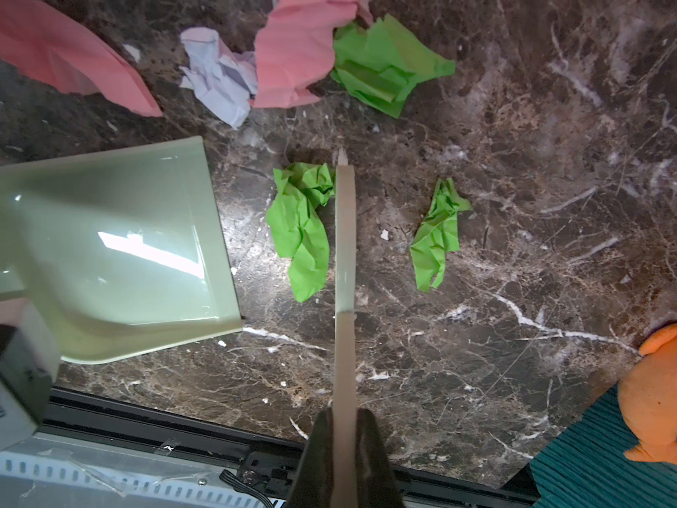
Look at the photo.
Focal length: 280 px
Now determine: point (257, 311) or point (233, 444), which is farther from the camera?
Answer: point (233, 444)
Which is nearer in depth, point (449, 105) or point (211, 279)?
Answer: point (449, 105)
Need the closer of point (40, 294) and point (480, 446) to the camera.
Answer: point (40, 294)
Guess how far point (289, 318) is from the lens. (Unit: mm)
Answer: 233 mm
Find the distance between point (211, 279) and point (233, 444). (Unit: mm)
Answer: 180 mm
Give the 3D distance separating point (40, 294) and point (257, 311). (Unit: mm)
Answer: 145 mm
